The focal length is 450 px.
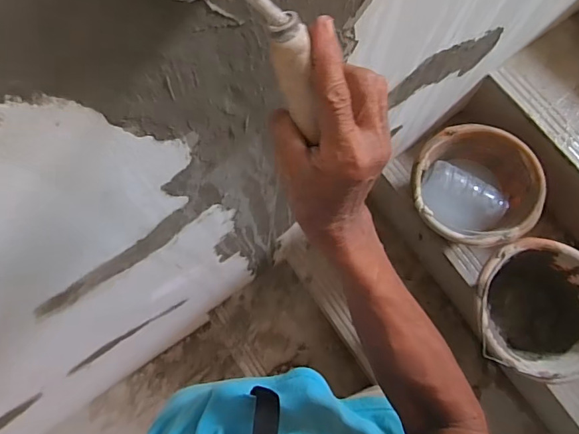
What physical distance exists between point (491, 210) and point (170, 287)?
63.9 centimetres

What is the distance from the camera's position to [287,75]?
0.895 feet

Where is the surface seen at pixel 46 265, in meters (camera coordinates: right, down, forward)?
(-0.238, 0.047, 0.450)

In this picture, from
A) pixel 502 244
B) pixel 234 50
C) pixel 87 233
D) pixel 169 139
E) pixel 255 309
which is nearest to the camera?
pixel 234 50

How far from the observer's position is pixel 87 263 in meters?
0.507

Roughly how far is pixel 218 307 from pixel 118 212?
922 mm

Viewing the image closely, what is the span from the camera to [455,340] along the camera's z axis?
3.825ft

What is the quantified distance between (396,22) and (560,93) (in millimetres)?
628

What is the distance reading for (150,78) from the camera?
30.5cm

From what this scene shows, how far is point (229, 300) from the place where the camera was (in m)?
1.326

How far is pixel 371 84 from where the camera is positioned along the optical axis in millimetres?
290

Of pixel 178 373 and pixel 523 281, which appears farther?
pixel 178 373

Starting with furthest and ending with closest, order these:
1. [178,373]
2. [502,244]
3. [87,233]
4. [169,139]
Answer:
[178,373] → [502,244] → [87,233] → [169,139]

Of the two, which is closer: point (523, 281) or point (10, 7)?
point (10, 7)

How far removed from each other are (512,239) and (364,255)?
0.589 metres

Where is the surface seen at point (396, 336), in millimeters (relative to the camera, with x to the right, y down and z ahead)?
(90, 99, 382)

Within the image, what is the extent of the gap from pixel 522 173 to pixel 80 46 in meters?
0.882

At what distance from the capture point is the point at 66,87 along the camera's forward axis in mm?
267

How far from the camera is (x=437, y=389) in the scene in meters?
0.392

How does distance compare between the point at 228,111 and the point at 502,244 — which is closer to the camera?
the point at 228,111

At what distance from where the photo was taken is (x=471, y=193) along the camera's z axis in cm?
90.2

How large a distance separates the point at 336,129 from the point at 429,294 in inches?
39.46

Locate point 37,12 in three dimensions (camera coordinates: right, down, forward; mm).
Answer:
(-121, -99, 213)
